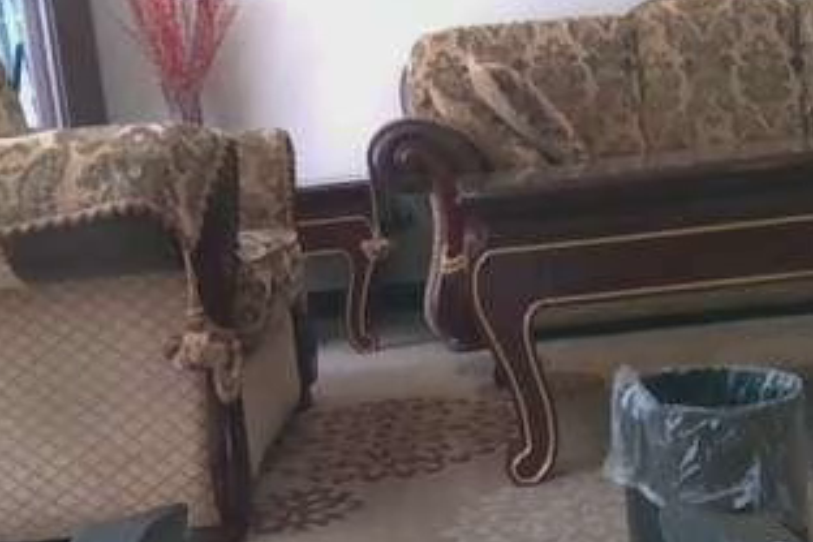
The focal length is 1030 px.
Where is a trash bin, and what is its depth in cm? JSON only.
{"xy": [710, 457], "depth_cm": 116.9}
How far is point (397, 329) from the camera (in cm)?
339.2
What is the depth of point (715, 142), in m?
3.319
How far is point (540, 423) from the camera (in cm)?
173.2
